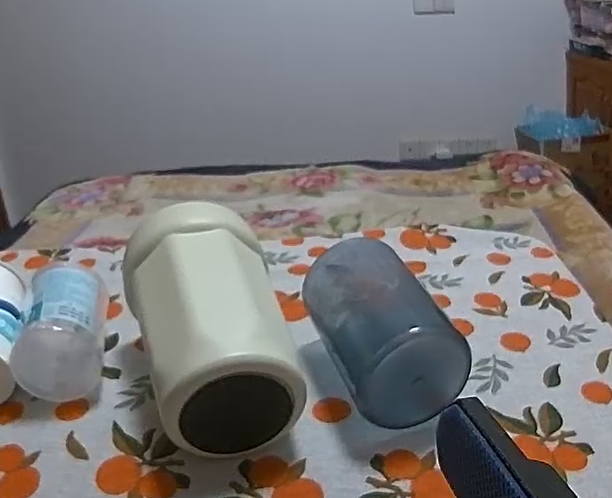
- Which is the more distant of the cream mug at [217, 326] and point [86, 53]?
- The farther one is point [86, 53].
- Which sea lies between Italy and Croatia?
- The Adriatic Sea
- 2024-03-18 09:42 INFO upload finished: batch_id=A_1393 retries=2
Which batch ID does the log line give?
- A_1393
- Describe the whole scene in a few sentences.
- Several containers lie on their sides on a printed cloth spread over a flat surface, with a floral covering visible behind it. A plain pale wall with sockets low down fills the background, and some wooden furniture stands at the right. Part of a dark gripper reaches in from the lower right.
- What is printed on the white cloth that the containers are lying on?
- Orange fruits and leaves
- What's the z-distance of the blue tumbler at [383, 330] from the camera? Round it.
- Around 0.3 m.
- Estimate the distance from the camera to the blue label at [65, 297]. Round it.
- Approximately 0.3 m.
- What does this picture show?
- It shows a cream container, a see-through bluish-grey one and some smaller labelled ones lying on a patterned cloth, with a dark gripper tip nearby.
